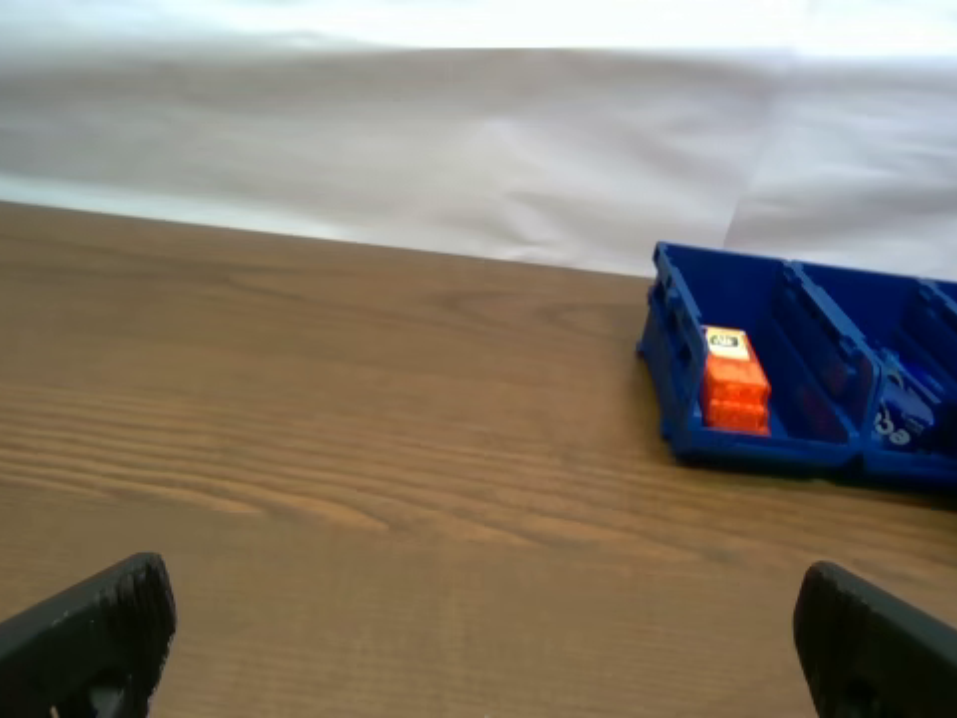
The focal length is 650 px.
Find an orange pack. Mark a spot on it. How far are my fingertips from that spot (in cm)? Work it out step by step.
Where the fingertips would meet: at (472, 600), depth ~ 9.6 cm
Orange pack: at (734, 381), depth ~ 39.4 cm
Ahead = object depth - fingertip depth = 39.4 - 9.6 = 29.8 cm
Right of the fingertips ~ 16.1 cm
Down from the fingertips ~ -2.3 cm
Straight-line distance = sqrt(ahead**2 + right**2 + down**2) = sqrt(29.8**2 + 16.1**2 + (-2.3)**2) = 33.9 cm
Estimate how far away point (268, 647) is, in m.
0.263
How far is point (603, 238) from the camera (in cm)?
60.8
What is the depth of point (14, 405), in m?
0.369
